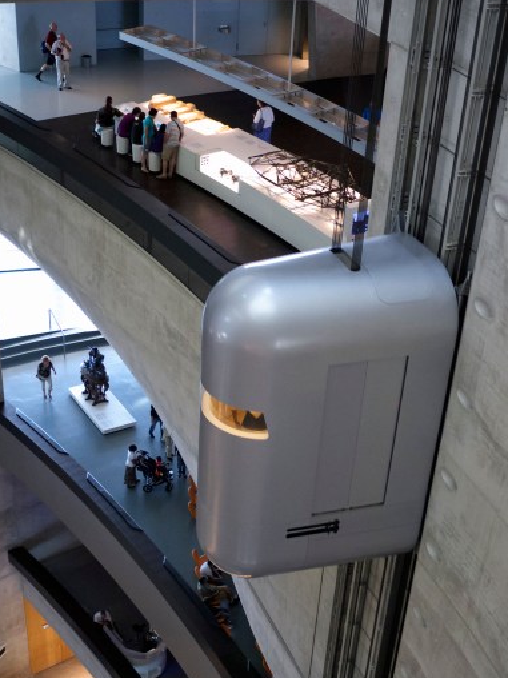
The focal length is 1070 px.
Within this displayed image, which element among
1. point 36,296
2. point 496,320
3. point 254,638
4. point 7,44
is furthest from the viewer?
point 36,296

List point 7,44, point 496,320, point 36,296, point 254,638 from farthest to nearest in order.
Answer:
point 36,296 → point 7,44 → point 254,638 → point 496,320

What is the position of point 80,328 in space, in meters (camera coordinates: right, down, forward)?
(-3.22, -0.18, 19.86)

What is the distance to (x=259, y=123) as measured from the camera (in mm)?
14311

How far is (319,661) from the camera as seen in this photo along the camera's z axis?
31.7 ft

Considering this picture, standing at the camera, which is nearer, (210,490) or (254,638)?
(210,490)

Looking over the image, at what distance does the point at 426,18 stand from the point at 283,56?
11.5 m

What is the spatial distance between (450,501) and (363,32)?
3203 millimetres

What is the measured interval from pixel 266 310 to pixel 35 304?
1506 centimetres

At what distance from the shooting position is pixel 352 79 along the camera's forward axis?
6693 mm

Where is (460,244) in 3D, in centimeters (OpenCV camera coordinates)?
(127, -57, 664)

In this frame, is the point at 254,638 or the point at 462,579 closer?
the point at 462,579

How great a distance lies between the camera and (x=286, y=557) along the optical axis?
7.01 meters

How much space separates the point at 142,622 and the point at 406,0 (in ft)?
44.0

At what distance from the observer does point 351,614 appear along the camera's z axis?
873cm

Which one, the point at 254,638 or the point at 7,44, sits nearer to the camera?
the point at 254,638

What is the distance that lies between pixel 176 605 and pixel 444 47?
940 cm

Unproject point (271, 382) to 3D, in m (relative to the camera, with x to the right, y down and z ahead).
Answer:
(0.10, 0.25, 6.19)

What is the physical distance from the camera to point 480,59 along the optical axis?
242 inches

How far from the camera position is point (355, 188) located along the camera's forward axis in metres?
9.98

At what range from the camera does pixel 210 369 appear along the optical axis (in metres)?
6.36

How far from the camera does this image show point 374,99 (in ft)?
23.4

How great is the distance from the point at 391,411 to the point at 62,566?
14115mm
